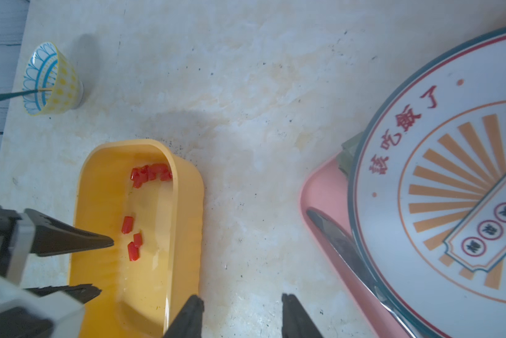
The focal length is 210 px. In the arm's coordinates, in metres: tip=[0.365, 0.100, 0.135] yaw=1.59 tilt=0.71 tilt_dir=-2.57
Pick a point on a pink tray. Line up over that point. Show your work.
Pink tray: at (322, 189)
Going straight down, the gripper lands at: (296, 249)
Error right in the picture ≈ 0.027 m
Error up in the picture ≈ 0.055 m
Picture right, in the arm's axes = (cos(yaw), sin(yaw)) = (cos(1.59), sin(1.59)) = (-0.019, 1.000)
Picture up, in the arm's axes = (-sin(yaw), cos(yaw)) = (-1.000, -0.019)
Move = error right * picture right + error up * picture up = 0.027 * (-0.019, 1.000) + 0.055 * (-1.000, -0.019) = (-0.056, 0.026) m
Target = tip + move = (0.365, 0.100) + (-0.056, 0.026) = (0.309, 0.126) m
Length of the move = sqrt((-0.056)^2 + 0.026^2) = 0.062 m
Already lined up (within 0.02 m)? 0.062 >= 0.02, so no
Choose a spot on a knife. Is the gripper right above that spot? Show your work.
Knife: at (344, 249)
Going straight down, the gripper lands at: (296, 249)
Error right in the picture ≈ 0.044 m
Error up in the picture ≈ 0.004 m
Picture right, in the arm's axes = (cos(yaw), sin(yaw)) = (cos(1.59), sin(1.59)) = (-0.019, 1.000)
Picture up, in the arm's axes = (-sin(yaw), cos(yaw)) = (-1.000, -0.019)
Move = error right * picture right + error up * picture up = 0.044 * (-0.019, 1.000) + 0.004 * (-1.000, -0.019) = (-0.005, 0.044) m
Target = tip + move = (0.365, 0.100) + (-0.005, 0.044) = (0.360, 0.144) m
Length of the move = sqrt((-0.005)^2 + 0.044^2) = 0.044 m
Lined up (within 0.02 m)? 0.044 >= 0.02, so no
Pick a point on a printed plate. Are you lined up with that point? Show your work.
Printed plate: at (463, 176)
Going straight down, the gripper lands at: (296, 249)
Error right in the picture ≈ 0.124 m
Error up in the picture ≈ 0.061 m
Picture right, in the arm's axes = (cos(yaw), sin(yaw)) = (cos(1.59), sin(1.59)) = (-0.019, 1.000)
Picture up, in the arm's axes = (-sin(yaw), cos(yaw)) = (-1.000, -0.019)
Move = error right * picture right + error up * picture up = 0.124 * (-0.019, 1.000) + 0.061 * (-1.000, -0.019) = (-0.063, 0.123) m
Target = tip + move = (0.365, 0.100) + (-0.063, 0.123) = (0.302, 0.223) m
Length of the move = sqrt((-0.063)^2 + 0.123^2) = 0.138 m
Lined up (within 0.02 m)? 0.138 >= 0.02, so no
